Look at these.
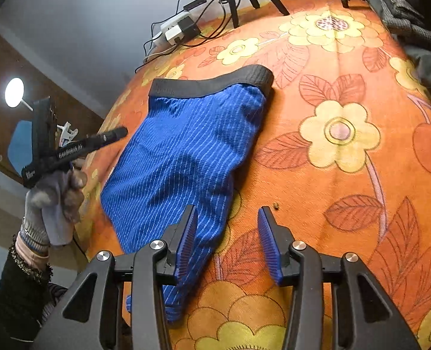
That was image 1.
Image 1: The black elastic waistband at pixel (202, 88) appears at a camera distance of 20.1 cm.
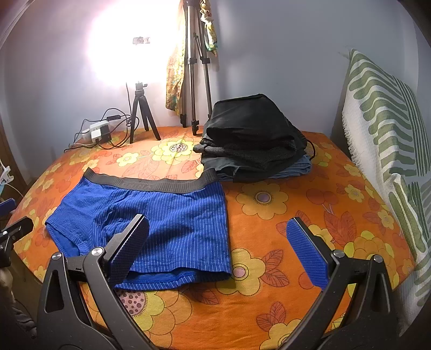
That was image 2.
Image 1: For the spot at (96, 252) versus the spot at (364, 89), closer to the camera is the spot at (364, 89).
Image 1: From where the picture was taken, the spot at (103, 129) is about 44.6 cm away.
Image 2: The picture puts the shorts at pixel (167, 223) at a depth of 24.1 cm.
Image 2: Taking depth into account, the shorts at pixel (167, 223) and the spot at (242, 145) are 20.8 cm apart.
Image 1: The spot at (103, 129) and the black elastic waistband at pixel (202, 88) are 39.3 cm apart.
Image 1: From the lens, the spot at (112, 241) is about 21.2 cm away.
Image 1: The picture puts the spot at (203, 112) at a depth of 16.9 cm.
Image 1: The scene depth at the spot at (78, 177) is 21.7 cm.
